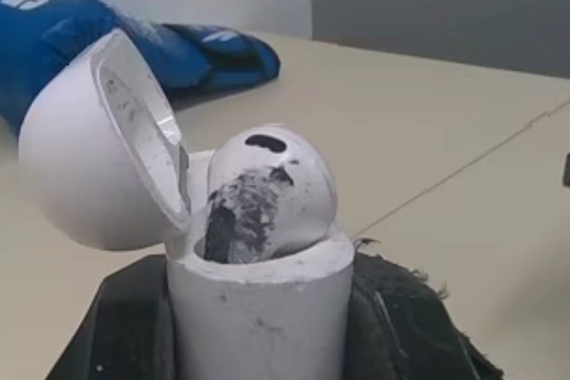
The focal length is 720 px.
To grasp the earbud, the gripper must open about 1.4 centimetres.
